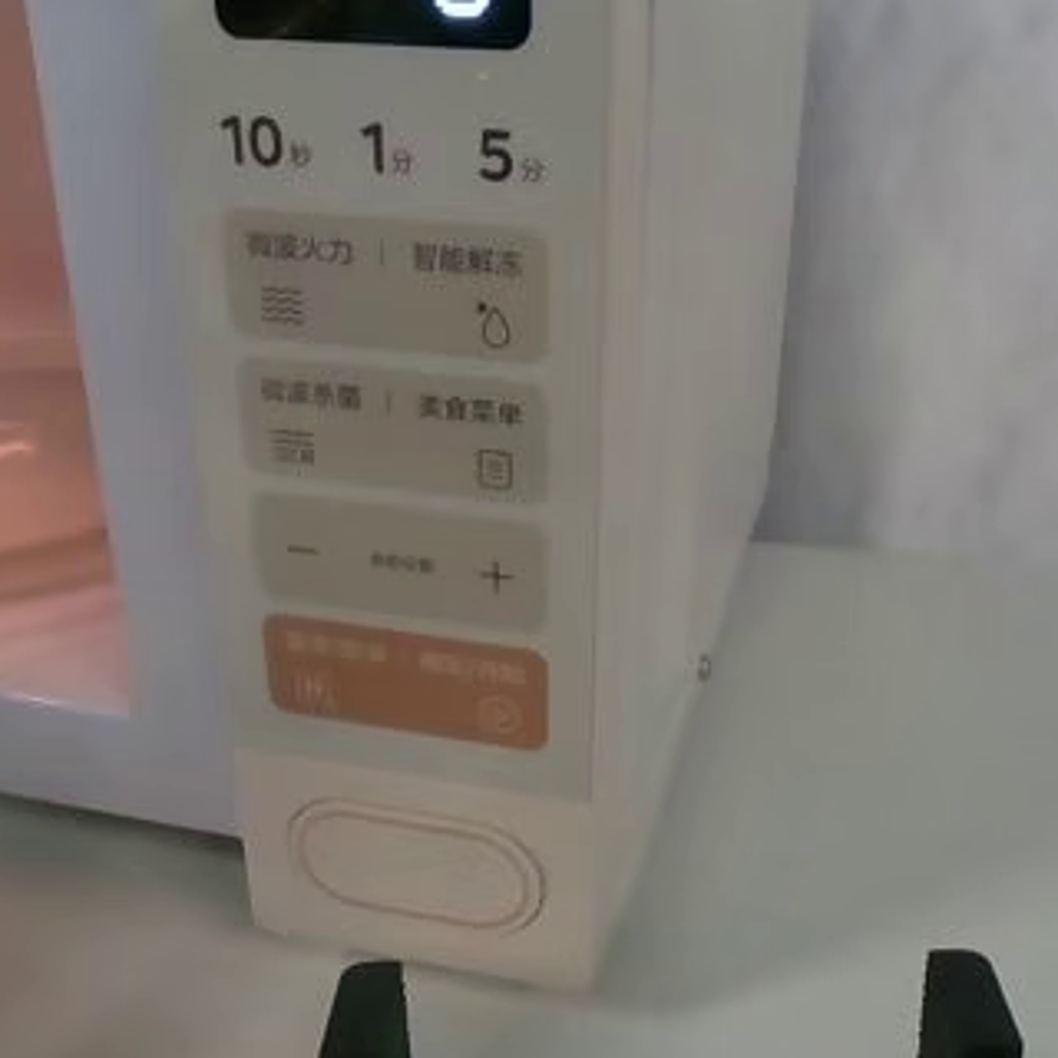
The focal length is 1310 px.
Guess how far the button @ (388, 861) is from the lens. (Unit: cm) approx. 27.8 centimeters
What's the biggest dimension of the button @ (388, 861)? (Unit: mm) approx. 56 millimeters
